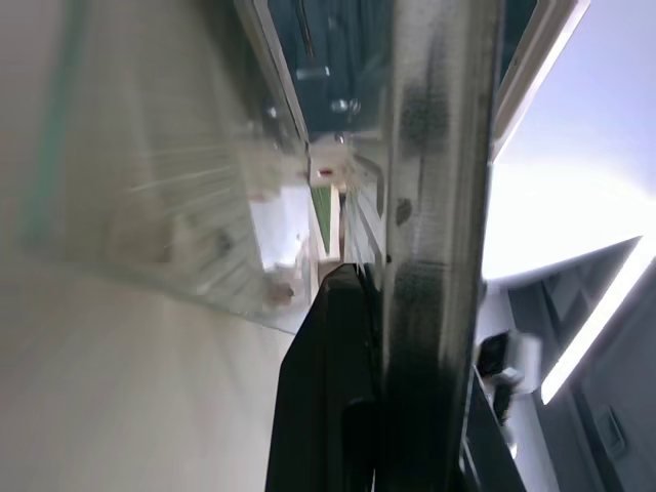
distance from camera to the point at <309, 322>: 7.2 cm
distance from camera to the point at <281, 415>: 6.0 cm
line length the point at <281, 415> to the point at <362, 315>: 2.1 cm
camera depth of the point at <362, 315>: 6.9 cm
